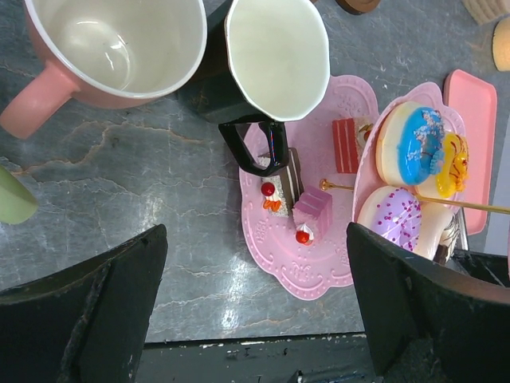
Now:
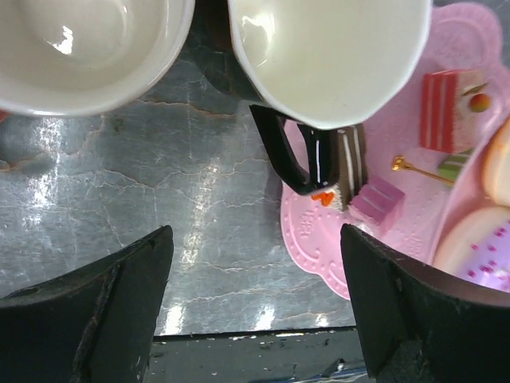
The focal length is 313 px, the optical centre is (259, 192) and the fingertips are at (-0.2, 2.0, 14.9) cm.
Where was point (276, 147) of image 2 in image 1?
[240, 152]
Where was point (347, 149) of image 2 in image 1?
[287, 166]
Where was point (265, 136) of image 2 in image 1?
[232, 147]
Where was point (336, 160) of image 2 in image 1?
[285, 152]
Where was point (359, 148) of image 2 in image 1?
[295, 167]
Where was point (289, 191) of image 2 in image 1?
[247, 200]
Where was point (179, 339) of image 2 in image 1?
[154, 347]
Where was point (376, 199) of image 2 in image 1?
[312, 201]
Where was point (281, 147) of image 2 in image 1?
[243, 152]
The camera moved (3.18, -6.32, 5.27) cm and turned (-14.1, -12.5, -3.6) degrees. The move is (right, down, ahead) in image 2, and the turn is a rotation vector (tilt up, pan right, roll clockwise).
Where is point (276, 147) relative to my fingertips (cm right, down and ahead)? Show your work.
Same point in image 1: (240, 152)
Lens distortion: small
Corrected for the turn = (240, 152) rotated by (14.1, 12.5, 3.6) degrees = (315, 69)
Shift in y = 69 - 147 = -78 px
Pixels from centre = 69 - 192 = -123 px
Depth = (focal length × move down - pixels from centre × move ahead) / shift = (313 × (-6.32) - (-123) × 5.27) / (-78) = (-1978.16 - (-648.21)) / (-78) = -1329.95 / (-78) = 17.1 cm
Right of the camera = (x - centre x) × depth / focal length = (276 - 259) × 17.1 / 313 = 0.9 cm
Down from the camera = (y - centre y) × depth / focal length = (147 - 192) × 17.1 / 313 = -2.5 cm
Offset = (right, down, depth) - fingertips = (0.9, -2.5, 17.1) - (-0.2, 2.0, 14.9) = (1.1, -4.5, 2.2) cm
Would closing now pinch that exact spot? no
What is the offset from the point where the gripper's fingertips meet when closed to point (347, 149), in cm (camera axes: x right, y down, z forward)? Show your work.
Same point in image 1: (287, 166)
Lens distortion: small
Corrected for the turn = (287, 166) rotated by (14.1, 12.5, 3.6) degrees = (367, 86)
Shift in y = 86 - 149 = -63 px
Pixels from centre = 86 - 192 = -106 px
Depth = (focal length × move down - pixels from centre × move ahead) / shift = (313 × (-6.32) - (-106) × 5.27) / (-63) = (-1978.16 - (-558.62)) / (-63) = -1419.54 / (-63) = 22.5 cm
Right of the camera = (x - centre x) × depth / focal length = (347 - 259) × 22.5 / 313 = 6.3 cm
Down from the camera = (y - centre y) × depth / focal length = (149 - 192) × 22.5 / 313 = -3.1 cm
Offset = (right, down, depth) - fingertips = (6.3, -3.1, 22.5) - (-0.2, 2.0, 14.9) = (6.5, -5.1, 7.6) cm
Would closing now pinch that exact spot? no
